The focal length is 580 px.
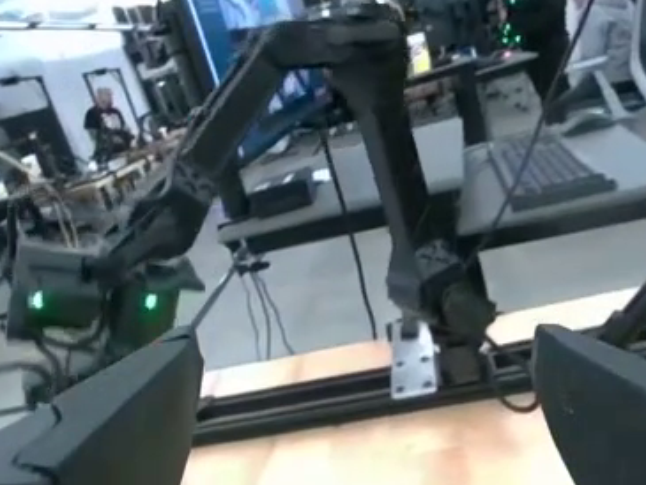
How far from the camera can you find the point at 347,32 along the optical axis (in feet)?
1.590

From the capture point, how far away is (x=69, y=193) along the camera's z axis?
4373 millimetres

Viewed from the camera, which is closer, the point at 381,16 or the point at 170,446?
the point at 170,446

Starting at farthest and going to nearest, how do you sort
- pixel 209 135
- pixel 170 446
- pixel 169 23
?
pixel 169 23 → pixel 209 135 → pixel 170 446

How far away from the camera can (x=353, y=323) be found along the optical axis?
2.731m

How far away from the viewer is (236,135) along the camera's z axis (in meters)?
0.472

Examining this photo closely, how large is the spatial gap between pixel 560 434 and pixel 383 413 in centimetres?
56.5

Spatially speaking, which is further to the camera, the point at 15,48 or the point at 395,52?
the point at 15,48

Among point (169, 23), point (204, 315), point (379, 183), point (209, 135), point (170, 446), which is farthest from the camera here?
point (204, 315)

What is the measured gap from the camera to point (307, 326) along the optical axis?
9.329 ft

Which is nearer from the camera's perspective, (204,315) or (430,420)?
(430,420)

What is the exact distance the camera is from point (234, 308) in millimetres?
3404

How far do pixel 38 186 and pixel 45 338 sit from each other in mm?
4208

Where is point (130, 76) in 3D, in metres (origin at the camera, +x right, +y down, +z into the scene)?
(-1.807, -1.546, 5.309)

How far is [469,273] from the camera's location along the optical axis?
603mm

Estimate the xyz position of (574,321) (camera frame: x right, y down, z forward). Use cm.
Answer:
(30.1, 9.5, 69.2)

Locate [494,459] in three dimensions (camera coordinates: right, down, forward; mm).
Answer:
(159, 201, 532)

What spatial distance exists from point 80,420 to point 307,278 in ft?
11.143

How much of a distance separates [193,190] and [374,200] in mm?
560

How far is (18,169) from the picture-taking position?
13.493 ft

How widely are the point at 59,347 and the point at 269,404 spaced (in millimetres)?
315

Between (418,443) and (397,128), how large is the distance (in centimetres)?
31.5

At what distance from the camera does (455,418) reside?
1.982 feet
